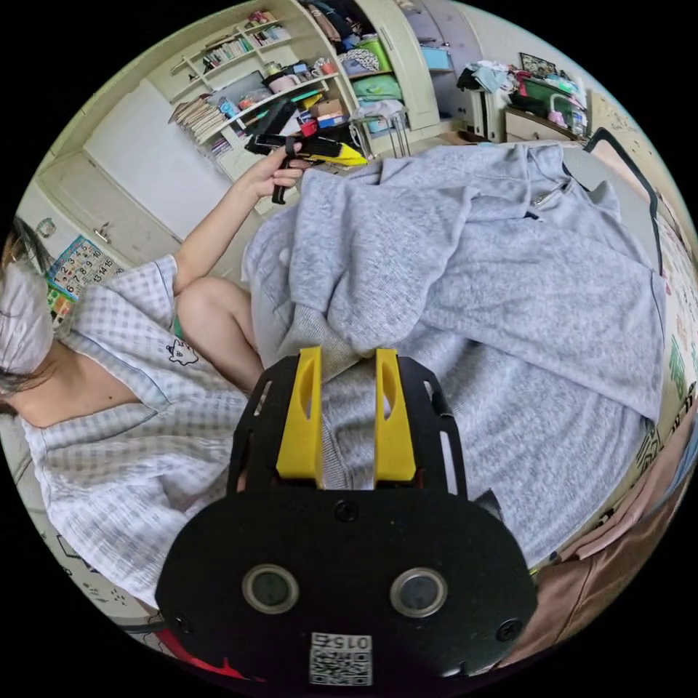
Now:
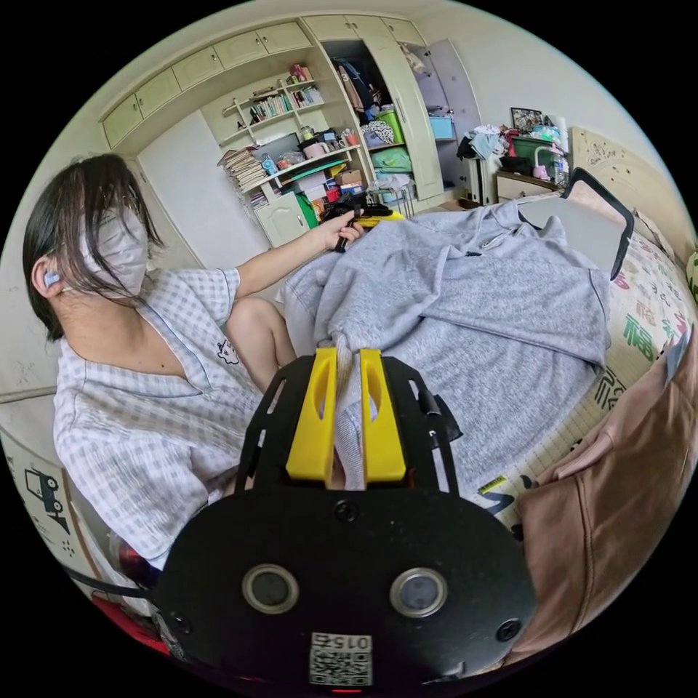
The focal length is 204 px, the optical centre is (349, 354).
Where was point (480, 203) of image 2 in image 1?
[484, 137]
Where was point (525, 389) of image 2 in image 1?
[588, 468]
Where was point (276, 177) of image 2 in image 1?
[238, 118]
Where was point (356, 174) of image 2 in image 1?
[335, 104]
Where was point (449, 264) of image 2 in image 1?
[503, 229]
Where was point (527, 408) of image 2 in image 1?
[582, 492]
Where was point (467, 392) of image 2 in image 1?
[528, 482]
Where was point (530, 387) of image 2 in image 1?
[594, 464]
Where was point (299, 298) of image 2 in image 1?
[264, 281]
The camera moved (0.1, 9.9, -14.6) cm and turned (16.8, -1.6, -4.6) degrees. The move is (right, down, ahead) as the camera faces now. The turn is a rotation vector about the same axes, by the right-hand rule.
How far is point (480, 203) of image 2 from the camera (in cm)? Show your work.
Same point in image 1: (484, 137)
Lens distortion: too large to triangulate
Estimated depth: about 140.8 cm
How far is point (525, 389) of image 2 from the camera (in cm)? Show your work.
Same point in image 1: (588, 468)
Lens distortion: too large to triangulate
Estimated depth: about 18.8 cm
